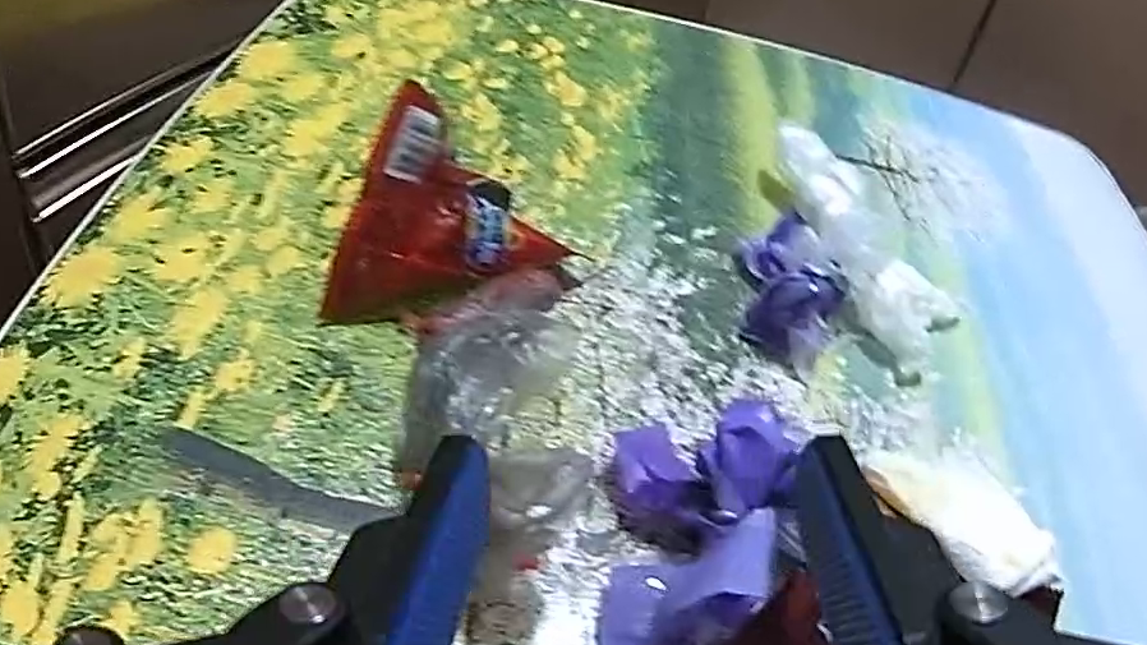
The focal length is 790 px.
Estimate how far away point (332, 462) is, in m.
0.22
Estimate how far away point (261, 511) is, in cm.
20.1
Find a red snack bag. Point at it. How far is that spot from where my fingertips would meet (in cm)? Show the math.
Where the fingertips would meet: pixel (642, 452), depth ≈ 13.1 cm
Red snack bag: pixel (432, 225), depth ≈ 26.1 cm
Forward = object depth − fingertip depth = 26.1 − 13.1 = 13.0 cm
Right of the fingertips ≈ -7.2 cm
Down from the fingertips ≈ -4.2 cm
Straight-line distance = √(forward² + right² + down²) = √(13.0² + (-7.2)² + (-4.2)²) = 15.4 cm
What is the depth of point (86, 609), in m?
0.16
